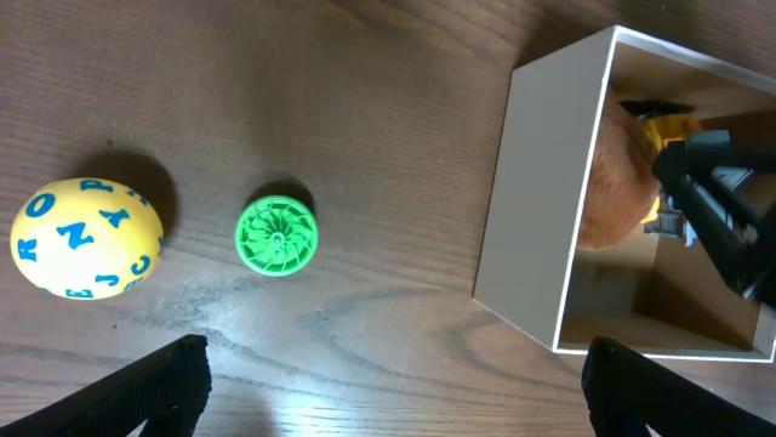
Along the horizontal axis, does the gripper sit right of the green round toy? yes
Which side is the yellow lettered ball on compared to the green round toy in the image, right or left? left
